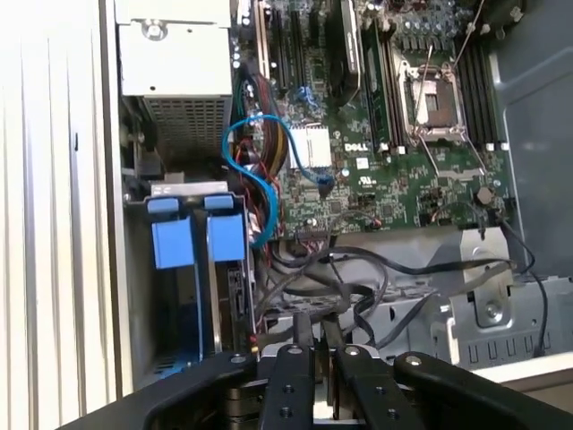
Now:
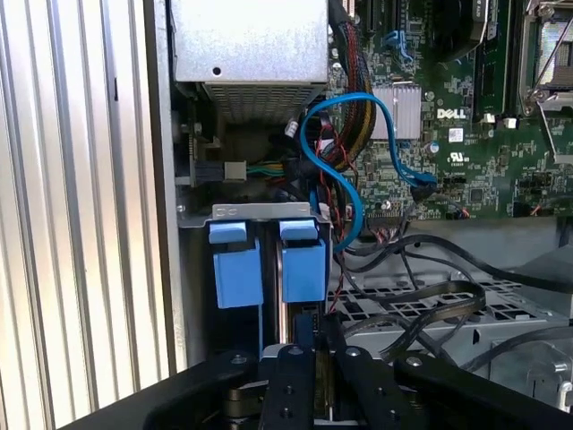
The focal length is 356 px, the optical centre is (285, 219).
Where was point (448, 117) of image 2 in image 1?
[354, 150]
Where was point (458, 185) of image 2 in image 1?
[371, 203]
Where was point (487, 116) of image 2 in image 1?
[382, 145]
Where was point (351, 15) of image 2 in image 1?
[267, 77]
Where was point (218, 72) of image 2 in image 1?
[153, 89]
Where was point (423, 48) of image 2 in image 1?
[327, 100]
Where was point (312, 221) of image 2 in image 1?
[229, 196]
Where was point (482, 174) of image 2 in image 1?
[388, 193]
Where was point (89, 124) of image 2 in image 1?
[52, 167]
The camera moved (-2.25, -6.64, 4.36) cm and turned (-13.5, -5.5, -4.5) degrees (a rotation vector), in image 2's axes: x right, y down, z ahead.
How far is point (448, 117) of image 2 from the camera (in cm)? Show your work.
In image 1: (354, 150)
Lens distortion: small
With the camera's turn undone = (354, 150) rotated by (13.5, 5.5, 4.5) degrees = (407, 62)
Shift in y = 62 - 117 = -55 px
Pixels from centre = 62 - 219 = -157 px
Depth = (focal length × move down - pixels from centre × move ahead) / shift = (356 × (-6.64) - (-157) × 4.36) / (-55) = (-2363.84 - (-684.52)) / (-55) = -1679.32 / (-55) = 30.5 cm
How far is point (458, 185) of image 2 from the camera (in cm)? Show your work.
In image 1: (371, 203)
Lens distortion: small
With the camera's turn undone = (371, 203) rotated by (13.5, 5.5, 4.5) degrees = (417, 124)
Shift in y = 124 - 185 = -61 px
Pixels from centre = 124 - 219 = -95 px
Depth = (focal length × move down - pixels from centre × move ahead) / shift = (356 × (-6.64) - (-95) × 4.36) / (-61) = (-2363.84 - (-414.2)) / (-61) = -1949.64 / (-61) = 32.0 cm
